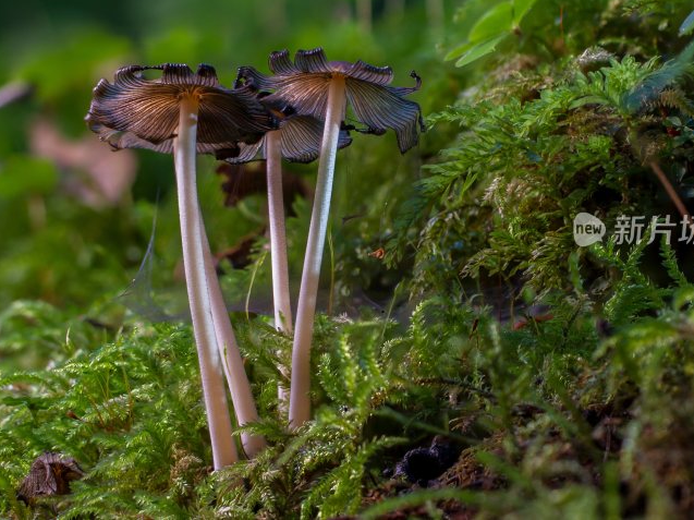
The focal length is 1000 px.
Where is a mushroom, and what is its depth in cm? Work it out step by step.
Position in the image: (191, 133)
Edges: (161, 64), (233, 460)
Apparent size = sqrt((233 - 161)**2 + (460 - 64)**2) = 402 px
Actual size ~ 7.3 cm
Distance from the camera = focal length * actual size / apparent size = 1000 * 7.3 / 402 = 18.2 cm
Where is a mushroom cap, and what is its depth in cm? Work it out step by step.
Position in the image: (160, 110)
Edges: (90, 106), (271, 119)
Apparent size = sqrt((271 - 90)**2 + (119 - 106)**2) = 181 px
Actual size ~ 3.3 cm
Distance from the camera = focal length * actual size / apparent size = 1000 * 3.3 / 181 = 18.2 cm
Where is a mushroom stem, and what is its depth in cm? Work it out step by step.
Position in the image: (199, 281)
Edges: (180, 101), (219, 468)
Apparent size = sqrt((219 - 180)**2 + (468 - 101)**2) = 369 px
Actual size ~ 6.6 cm
Distance from the camera = focal length * actual size / apparent size = 1000 * 6.6 / 369 = 17.9 cm
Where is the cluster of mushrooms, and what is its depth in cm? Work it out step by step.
Position in the image: (246, 136)
Edges: (233, 460), (272, 55)
Apparent size = sqrt((272 - 233)**2 + (460 - 55)**2) = 407 px
Actual size ~ 7.5 cm
Distance from the camera = focal length * actual size / apparent size = 1000 * 7.5 / 407 = 18.4 cm
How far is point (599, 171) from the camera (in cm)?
20.4
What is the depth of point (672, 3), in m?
0.224
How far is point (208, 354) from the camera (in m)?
0.178
